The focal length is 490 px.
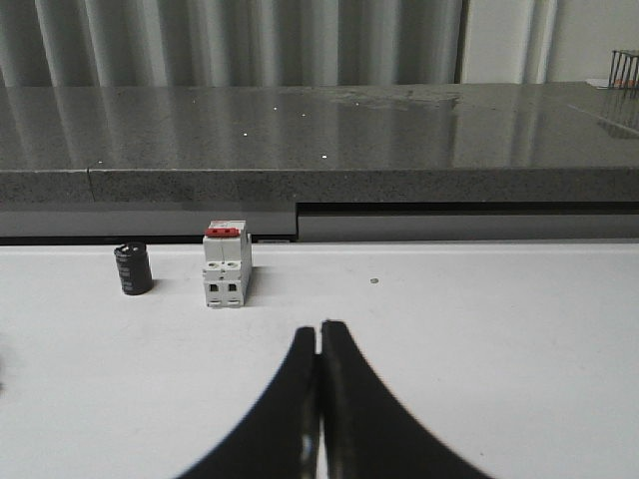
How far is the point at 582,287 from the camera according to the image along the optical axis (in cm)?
49.5

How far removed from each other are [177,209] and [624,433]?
1.531ft

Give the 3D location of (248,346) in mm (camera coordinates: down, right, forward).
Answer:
(101, -58, 419)

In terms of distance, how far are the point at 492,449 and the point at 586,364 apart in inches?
5.07

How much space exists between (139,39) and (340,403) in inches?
42.30

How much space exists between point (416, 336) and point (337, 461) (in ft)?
1.199

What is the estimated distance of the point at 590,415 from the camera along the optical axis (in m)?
0.345

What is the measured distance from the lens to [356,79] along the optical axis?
40.46 inches

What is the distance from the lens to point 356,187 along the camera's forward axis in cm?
54.7

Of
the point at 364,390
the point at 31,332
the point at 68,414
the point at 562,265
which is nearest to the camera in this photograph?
the point at 364,390

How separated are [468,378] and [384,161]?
270 millimetres

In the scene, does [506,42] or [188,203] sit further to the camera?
[506,42]

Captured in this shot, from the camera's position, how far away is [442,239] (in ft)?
1.946

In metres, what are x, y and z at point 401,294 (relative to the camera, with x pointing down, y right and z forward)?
(0.067, 0.085, 0.488)

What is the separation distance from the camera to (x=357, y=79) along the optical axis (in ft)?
3.372

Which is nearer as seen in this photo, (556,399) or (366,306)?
(556,399)

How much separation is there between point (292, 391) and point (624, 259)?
577 mm

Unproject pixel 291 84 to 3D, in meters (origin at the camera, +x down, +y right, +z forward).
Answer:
(-0.301, -0.053, 1.031)

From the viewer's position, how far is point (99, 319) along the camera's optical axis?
458 mm

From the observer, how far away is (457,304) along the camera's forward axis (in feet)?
1.544

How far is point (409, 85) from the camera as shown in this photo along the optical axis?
1.017 metres

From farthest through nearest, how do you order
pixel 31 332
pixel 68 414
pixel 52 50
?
1. pixel 52 50
2. pixel 31 332
3. pixel 68 414

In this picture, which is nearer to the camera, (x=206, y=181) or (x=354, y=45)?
(x=206, y=181)
